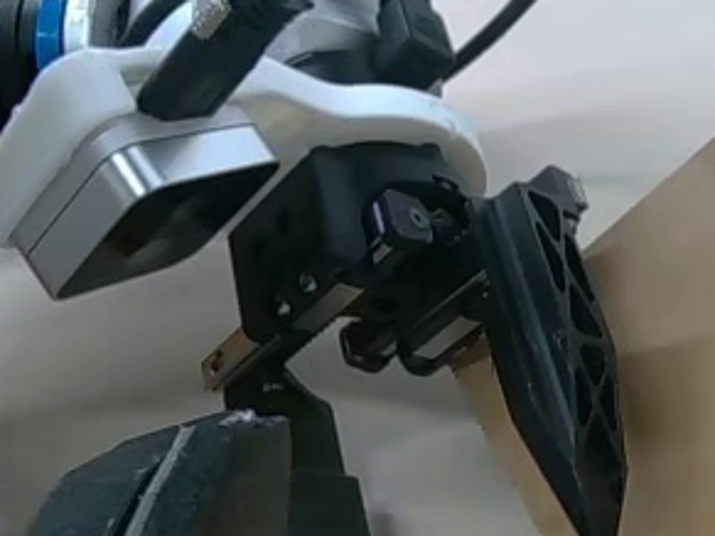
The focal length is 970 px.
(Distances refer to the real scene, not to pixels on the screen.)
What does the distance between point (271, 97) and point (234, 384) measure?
0.244 ft

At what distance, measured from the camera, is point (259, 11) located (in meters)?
0.178

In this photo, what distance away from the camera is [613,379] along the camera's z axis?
0.611 ft

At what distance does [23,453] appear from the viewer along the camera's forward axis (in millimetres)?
321

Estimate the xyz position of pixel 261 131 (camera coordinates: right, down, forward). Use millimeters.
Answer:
(-19, -28, 212)

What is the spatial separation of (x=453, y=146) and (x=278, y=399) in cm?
7.7

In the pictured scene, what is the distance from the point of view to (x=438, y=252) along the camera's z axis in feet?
0.706

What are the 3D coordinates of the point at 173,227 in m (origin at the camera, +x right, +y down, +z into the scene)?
(-0.036, -0.008, 0.203)

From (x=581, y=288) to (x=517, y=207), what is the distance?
0.022 meters

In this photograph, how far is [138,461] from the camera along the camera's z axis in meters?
0.080

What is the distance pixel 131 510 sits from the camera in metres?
0.073

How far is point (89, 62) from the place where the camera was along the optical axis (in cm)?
19.1

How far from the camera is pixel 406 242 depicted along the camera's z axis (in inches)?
8.15

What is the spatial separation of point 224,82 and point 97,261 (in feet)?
0.142

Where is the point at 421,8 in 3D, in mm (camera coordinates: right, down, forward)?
(18, -69, 263)

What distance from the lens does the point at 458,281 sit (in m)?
0.215

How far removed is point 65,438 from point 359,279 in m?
0.148
